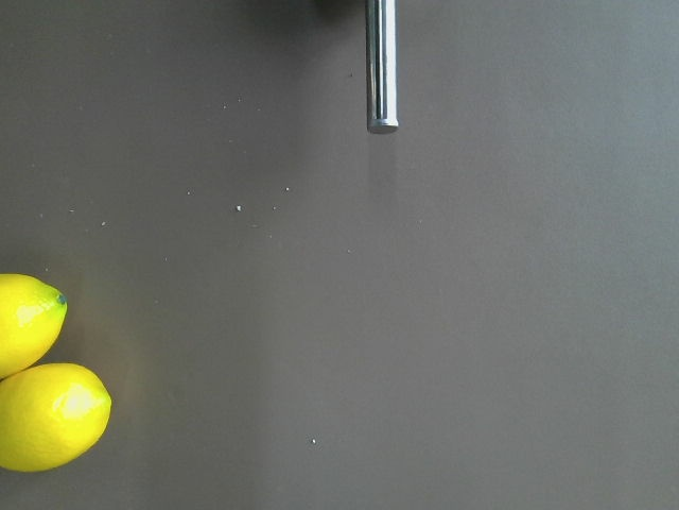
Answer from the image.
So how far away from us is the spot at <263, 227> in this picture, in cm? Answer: 34.9 cm
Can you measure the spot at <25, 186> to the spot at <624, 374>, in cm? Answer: 44.9 cm
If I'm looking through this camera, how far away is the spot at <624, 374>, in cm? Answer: 34.8 cm
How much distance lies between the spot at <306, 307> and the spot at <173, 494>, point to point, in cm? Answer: 17.0 cm
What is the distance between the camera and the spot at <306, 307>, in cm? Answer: 35.1 cm
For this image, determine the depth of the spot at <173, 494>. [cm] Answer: 36.1 cm
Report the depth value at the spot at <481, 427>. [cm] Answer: 35.2 cm
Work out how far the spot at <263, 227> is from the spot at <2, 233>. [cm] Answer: 19.0 cm
